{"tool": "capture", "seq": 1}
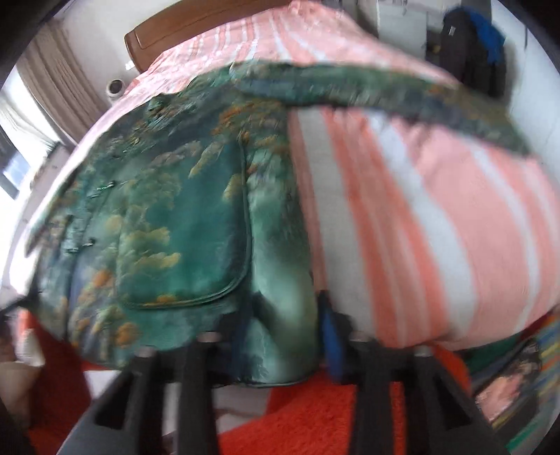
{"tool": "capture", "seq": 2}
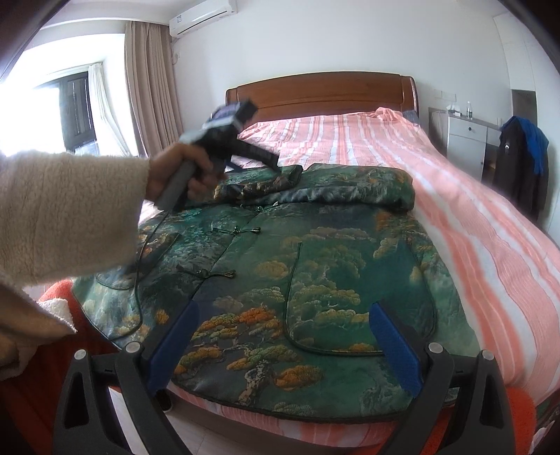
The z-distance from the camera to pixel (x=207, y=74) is 1752 mm.
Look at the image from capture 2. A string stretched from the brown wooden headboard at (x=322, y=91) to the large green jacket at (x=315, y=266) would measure 1844 mm.
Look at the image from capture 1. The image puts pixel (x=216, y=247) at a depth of 131 mm.
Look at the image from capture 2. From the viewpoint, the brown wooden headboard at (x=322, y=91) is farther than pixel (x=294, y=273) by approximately 1303 mm.
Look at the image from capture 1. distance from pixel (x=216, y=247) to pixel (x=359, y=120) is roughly 213 mm
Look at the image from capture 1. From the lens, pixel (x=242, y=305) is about 109 mm away.
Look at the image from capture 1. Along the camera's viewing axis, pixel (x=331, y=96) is 215 mm out.
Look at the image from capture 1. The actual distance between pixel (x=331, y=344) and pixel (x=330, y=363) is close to 8 mm.
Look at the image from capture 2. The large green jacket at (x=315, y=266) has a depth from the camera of 208 mm.
